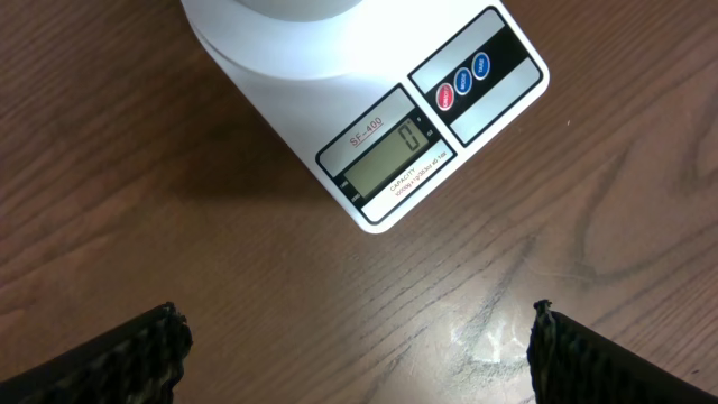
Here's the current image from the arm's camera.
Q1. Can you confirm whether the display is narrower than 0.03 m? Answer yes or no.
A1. Yes.

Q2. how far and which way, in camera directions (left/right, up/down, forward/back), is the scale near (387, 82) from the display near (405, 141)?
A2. Left 0.011 m; up 0.034 m; back 0.004 m.

